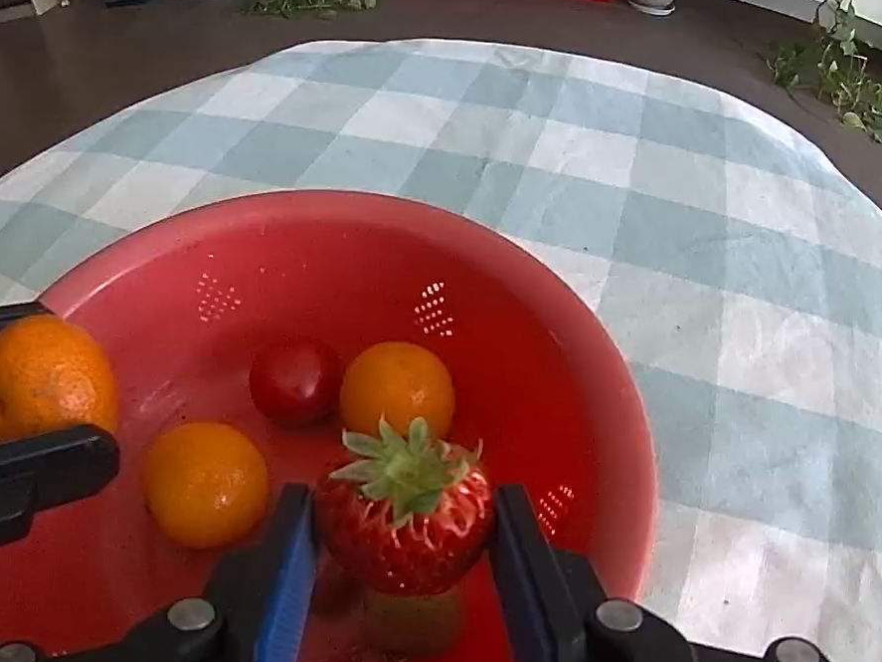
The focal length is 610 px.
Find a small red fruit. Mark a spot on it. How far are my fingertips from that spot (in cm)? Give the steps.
Where the fingertips would meet: at (404, 514), depth ≈ 12.9 cm
Small red fruit: at (405, 516), depth ≈ 10.3 cm
Ahead = object depth − fingertip depth = 10.3 − 12.9 = -2.6 cm
Right of the fingertips ≈ 0.0 cm
Down from the fingertips ≈ -0.7 cm
Total distance = √(ahead² + right² + down²) = √((-2.6)² + 0.0² + (-0.7)²) = 2.7 cm
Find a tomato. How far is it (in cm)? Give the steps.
Location: (294, 380)
Edge pixels: (294, 337), (294, 426)
Apparent size = 426 − 337 = 89 px
Physical size ≈ 2.8 cm
Depth = focal length × physical size ÷ apparent size = 610 × 2.8 ÷ 89 = 19.2 cm
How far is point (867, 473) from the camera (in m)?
0.172
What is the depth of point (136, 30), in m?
2.053
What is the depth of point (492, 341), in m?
0.180
